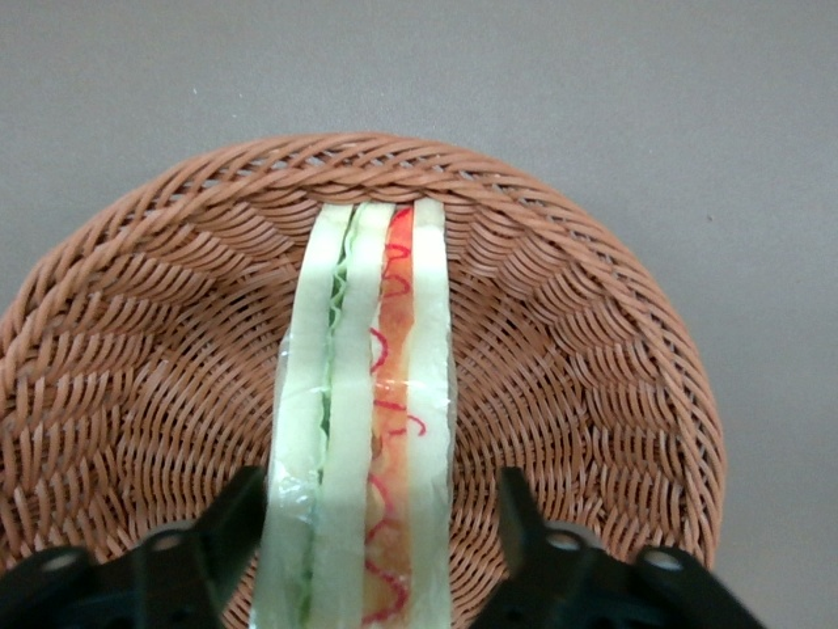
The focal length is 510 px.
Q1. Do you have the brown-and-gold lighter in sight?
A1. no

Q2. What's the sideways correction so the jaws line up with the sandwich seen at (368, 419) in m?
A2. 0.003 m to the left

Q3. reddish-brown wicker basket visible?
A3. yes

